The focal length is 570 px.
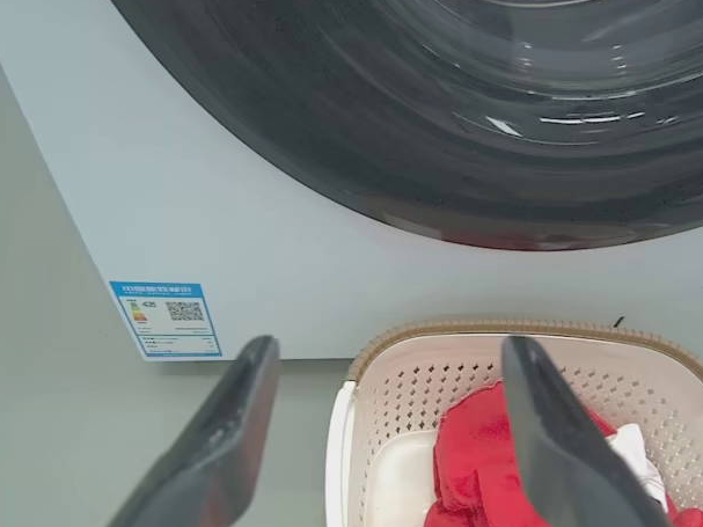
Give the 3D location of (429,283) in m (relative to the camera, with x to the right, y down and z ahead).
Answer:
(0.064, 0.016, 0.457)

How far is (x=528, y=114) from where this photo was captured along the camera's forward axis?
0.333m

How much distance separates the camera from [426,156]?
1.105 feet

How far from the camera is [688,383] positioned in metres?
0.420

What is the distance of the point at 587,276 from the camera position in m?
0.458

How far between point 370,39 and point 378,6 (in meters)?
0.016

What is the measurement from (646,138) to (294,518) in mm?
393

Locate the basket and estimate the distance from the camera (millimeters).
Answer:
(669,421), 432 millimeters

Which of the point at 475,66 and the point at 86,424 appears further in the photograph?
the point at 86,424

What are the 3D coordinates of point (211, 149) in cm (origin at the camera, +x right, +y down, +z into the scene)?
(-8.4, -6.8, 36.1)

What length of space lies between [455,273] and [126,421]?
328 millimetres

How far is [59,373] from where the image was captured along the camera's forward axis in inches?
21.63

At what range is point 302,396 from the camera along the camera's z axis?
0.550 metres

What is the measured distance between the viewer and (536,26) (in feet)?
1.081

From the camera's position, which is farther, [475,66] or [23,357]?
[23,357]

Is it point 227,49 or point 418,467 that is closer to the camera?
point 227,49

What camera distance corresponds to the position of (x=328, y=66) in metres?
0.307

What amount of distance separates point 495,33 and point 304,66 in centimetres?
11.0
